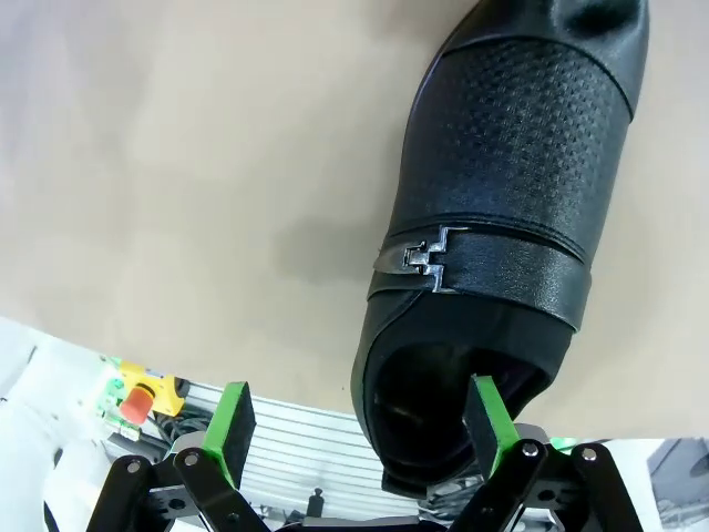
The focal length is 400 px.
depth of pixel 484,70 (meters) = 0.133
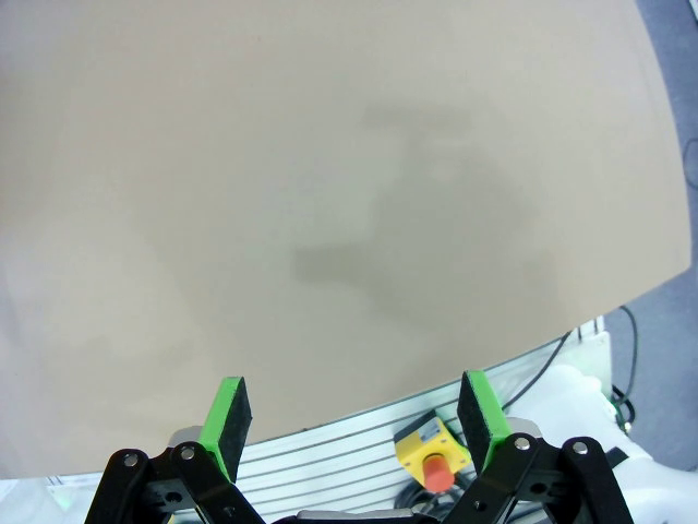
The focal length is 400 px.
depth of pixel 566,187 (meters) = 0.308
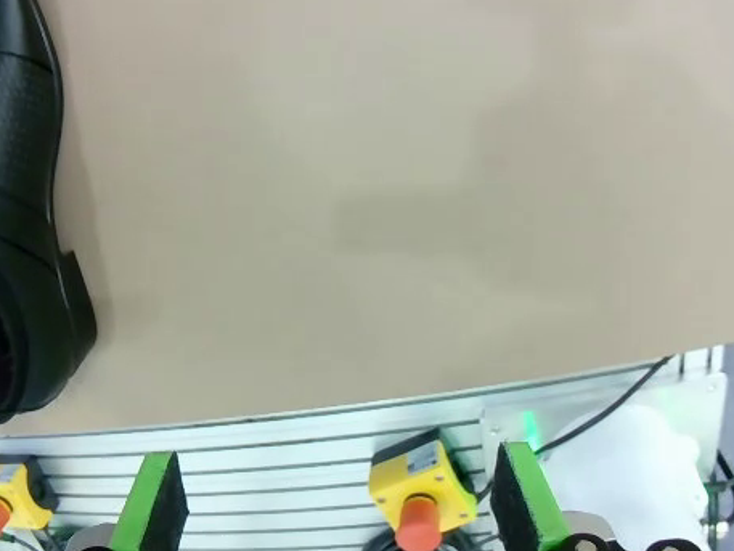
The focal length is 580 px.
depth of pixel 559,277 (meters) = 0.315
